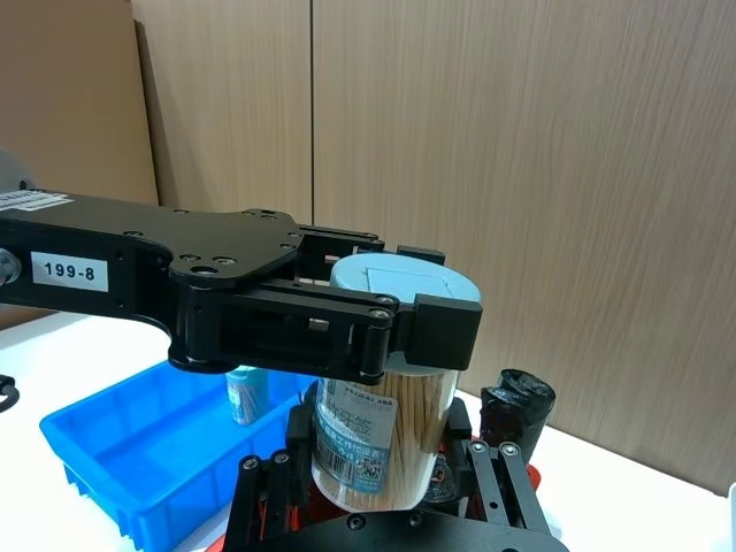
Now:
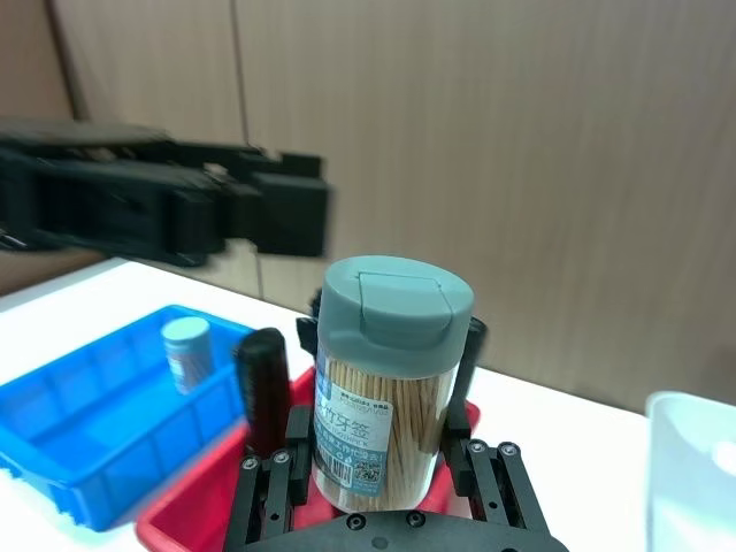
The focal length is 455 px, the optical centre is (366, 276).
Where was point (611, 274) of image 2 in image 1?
[681, 339]
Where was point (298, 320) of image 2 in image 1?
hidden
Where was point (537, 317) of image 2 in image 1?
[597, 375]
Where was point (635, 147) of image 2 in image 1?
[714, 213]
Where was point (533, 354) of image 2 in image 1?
[590, 412]
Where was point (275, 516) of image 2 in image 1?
on the gripper
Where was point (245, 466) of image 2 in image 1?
on the gripper
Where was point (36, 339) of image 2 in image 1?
[104, 355]
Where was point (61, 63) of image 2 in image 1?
[145, 97]
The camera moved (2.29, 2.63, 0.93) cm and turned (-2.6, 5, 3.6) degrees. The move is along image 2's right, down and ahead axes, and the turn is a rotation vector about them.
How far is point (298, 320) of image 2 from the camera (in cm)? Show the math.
Same point in image 1: hidden, so can't triangulate
Depth by eye ~ 42.0 cm
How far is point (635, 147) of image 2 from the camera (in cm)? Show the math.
Same point in image 1: (714, 213)
Lens distortion: small
Corrected for the turn = (714, 213) rotated by (2.6, -5, -3.6) degrees = (652, 177)
Parallax in y = 177 - 147 = 30 px
Pixels from centre = 177 - 276 = -99 px
Depth = (focal length * move down - pixels from centre * move ahead) / parallax = (455 * 2.63 - (-99) * 0.93) / 30 = (1196.65 - (-92.07)) / 30 = 1288.72 / 30 = 43.0 cm
